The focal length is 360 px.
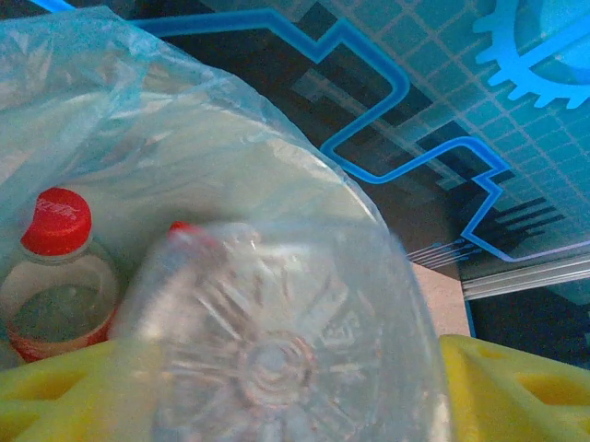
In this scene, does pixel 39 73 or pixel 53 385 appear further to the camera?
pixel 39 73

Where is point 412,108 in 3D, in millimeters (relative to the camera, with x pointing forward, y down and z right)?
(398, -125, 131)

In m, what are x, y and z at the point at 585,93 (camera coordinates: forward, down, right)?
(0.377, -0.135, 0.309)

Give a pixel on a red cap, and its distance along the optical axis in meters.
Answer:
(58, 224), 0.160 meters

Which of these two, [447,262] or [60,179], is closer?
[60,179]

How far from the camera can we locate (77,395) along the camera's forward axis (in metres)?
0.061

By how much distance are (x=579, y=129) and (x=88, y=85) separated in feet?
1.685

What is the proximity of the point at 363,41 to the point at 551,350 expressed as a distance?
0.792 metres

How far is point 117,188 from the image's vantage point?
197 mm

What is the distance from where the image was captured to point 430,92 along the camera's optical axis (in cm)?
37.8

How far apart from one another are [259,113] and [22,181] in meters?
0.104

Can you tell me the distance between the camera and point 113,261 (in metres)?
0.241

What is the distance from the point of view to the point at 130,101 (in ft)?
0.451

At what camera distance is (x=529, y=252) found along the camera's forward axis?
0.750m

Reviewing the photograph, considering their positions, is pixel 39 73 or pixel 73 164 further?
pixel 73 164

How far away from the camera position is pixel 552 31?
0.316m

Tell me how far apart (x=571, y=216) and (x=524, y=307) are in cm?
30.8

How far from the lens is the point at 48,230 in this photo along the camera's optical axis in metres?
0.157

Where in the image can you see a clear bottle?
[287, 342]
